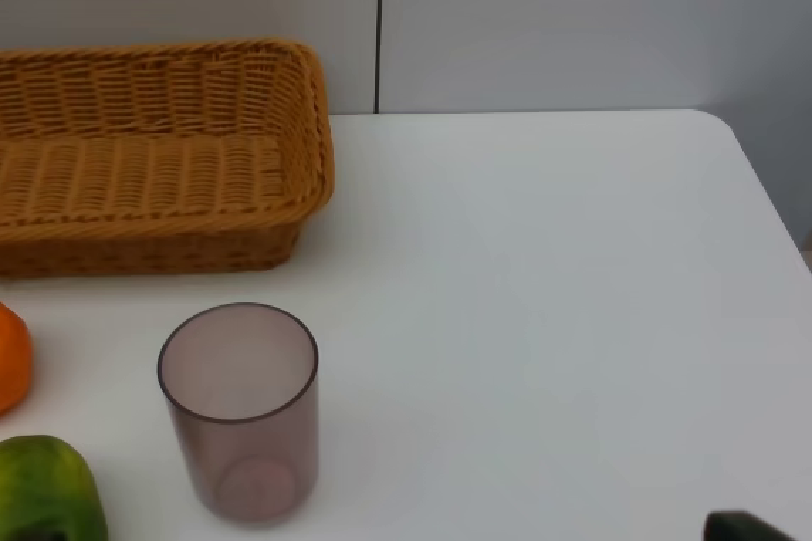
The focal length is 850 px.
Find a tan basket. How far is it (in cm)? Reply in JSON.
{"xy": [173, 156], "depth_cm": 64.9}
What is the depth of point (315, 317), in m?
0.53
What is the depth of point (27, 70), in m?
0.62
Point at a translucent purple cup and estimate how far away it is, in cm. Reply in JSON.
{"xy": [239, 365], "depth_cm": 40.8}
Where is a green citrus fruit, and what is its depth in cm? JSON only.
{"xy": [31, 482], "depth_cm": 37.4}
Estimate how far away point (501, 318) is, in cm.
53.2
